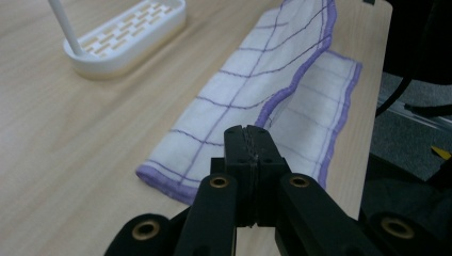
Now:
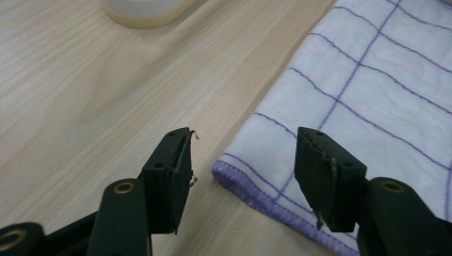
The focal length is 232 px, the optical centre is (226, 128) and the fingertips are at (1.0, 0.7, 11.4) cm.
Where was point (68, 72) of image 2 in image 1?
[44, 115]
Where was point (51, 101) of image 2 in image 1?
[30, 137]
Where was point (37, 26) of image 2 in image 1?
[22, 84]
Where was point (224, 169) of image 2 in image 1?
[143, 169]
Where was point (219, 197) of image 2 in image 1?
[142, 191]
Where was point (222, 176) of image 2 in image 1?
[142, 174]
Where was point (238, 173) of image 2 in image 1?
[153, 170]
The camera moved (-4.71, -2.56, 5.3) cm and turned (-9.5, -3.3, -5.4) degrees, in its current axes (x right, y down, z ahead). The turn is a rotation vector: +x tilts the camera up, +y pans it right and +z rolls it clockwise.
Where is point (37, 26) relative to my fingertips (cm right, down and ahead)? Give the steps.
Match in image 1: (22, 84)
Lens distortion: small
With the camera's turn undone = (22, 84) rotated by (9.5, 3.3, 5.4) degrees = (42, 27)
Parallax in x = 42 - 37 = 5 px, too small to triangulate
Depth ≈ 16.8 cm
Right of the camera ≈ -13.8 cm
Down from the camera ≈ -7.5 cm
Offset = (right, down, depth) - fingertips = (-13.8, -7.5, 16.8) - (1.0, 0.7, 11.4) = (-14.8, -8.2, 5.4) cm
Between the fingers? no
